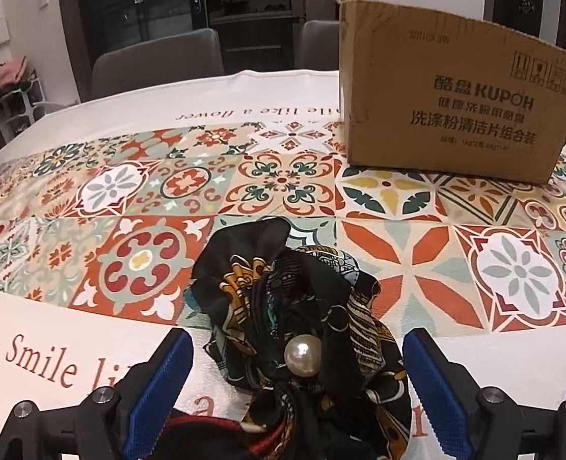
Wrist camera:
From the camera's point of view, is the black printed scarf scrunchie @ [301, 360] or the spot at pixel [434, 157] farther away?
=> I think the spot at pixel [434, 157].
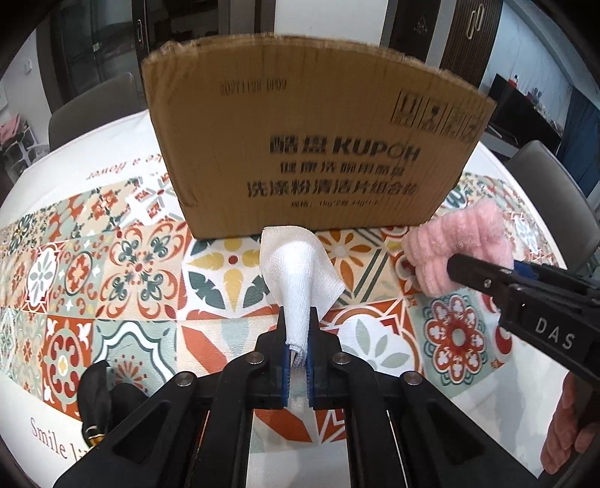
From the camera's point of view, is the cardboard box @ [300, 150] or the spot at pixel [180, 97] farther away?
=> I think the cardboard box @ [300, 150].
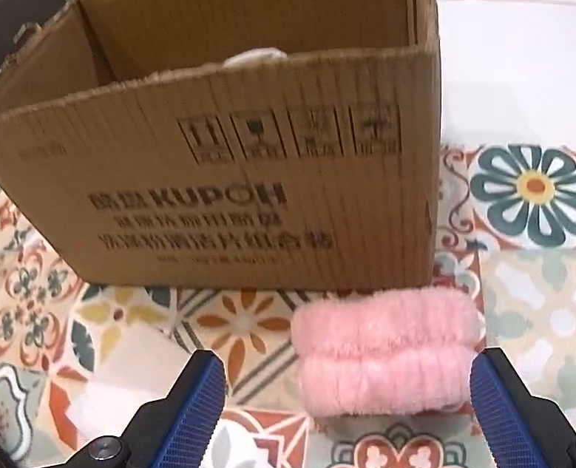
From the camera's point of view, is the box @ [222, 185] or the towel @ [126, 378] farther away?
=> I think the towel.
